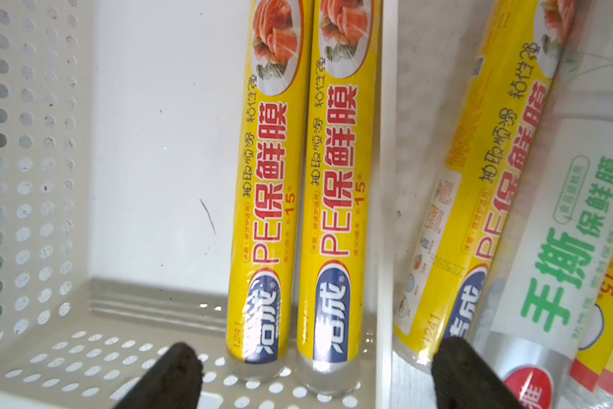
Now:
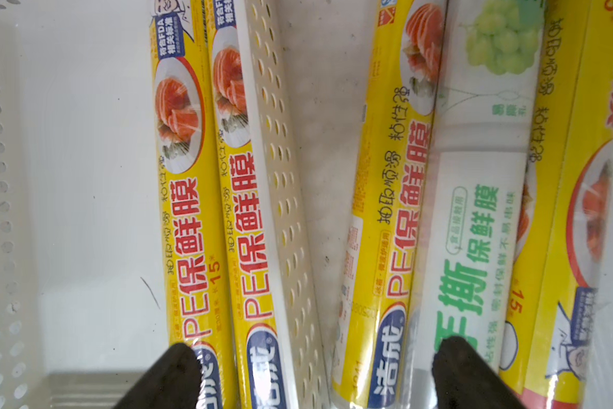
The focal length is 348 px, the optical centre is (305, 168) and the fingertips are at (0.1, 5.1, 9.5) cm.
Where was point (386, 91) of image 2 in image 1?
[513, 45]
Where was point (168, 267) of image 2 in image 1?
[244, 189]
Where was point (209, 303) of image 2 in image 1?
[281, 233]
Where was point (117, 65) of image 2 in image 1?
out of view
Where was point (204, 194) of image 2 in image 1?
[292, 122]
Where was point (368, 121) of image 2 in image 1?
[484, 75]
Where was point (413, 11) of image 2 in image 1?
out of view
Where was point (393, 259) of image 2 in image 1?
[488, 220]
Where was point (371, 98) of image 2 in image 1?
[491, 51]
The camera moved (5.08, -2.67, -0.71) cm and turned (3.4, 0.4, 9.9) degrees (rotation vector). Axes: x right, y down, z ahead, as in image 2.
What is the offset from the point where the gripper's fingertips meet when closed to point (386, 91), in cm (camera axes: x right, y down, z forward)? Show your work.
Match in image 1: (513, 45)
Lens distortion: small
Without the rotation = (513, 45) rotated by (-3.4, -0.4, -9.9) degrees = (483, 36)
Parallax in x = 483 - 386 = 97 px
Pixels from centre = 483 - 305 = 178 px
Depth = (focal length * move right - pixels from centre * move ahead) / parallax = (348 * 5.08 - 178 * (-0.71)) / 97 = (1767.84 - (-126.38)) / 97 = 1894.22 / 97 = 19.5 cm
Right of the camera ~ 4.6 cm
Down from the camera ~ -4.0 cm
From the fingertips = (right, down, depth) - fingertips = (4.6, -4.0, 19.5) - (0.1, 5.1, 9.5) = (4.5, -9.1, 10.0) cm
Would closing now pinch that exact spot? no
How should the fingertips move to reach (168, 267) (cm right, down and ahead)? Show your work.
Match in image 1: (244, 189)
Lens distortion: small
Without the rotation = (244, 189) rotated by (-3.4, -0.4, -9.9) degrees = (247, 220)
Parallax in x = 247 - 168 = 79 px
Pixels from centre = 247 - 305 = -58 px
Depth = (focal length * move right - pixels from centre * move ahead) / parallax = (348 * 5.08 - (-58) * (-0.71)) / 79 = (1767.84 - 41.18) / 79 = 1726.66 / 79 = 21.9 cm
Right of the camera ~ -8.6 cm
Down from the camera ~ 5.8 cm
From the fingertips = (right, down, depth) - fingertips = (-8.6, 5.8, 21.9) - (0.1, 5.1, 9.5) = (-8.7, 0.7, 12.4) cm
Would closing now pinch that exact spot? no
